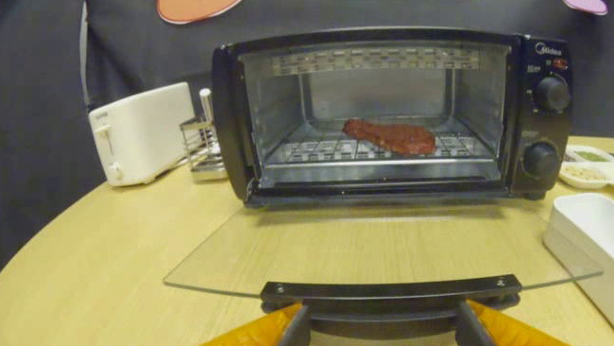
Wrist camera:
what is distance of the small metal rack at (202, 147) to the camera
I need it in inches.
21.0 in
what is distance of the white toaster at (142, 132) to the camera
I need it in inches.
18.4 in
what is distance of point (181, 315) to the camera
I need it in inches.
7.8 in
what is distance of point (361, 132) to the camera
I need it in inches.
14.1 in
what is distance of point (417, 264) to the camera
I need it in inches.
8.7 in
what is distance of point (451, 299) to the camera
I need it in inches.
4.8 in
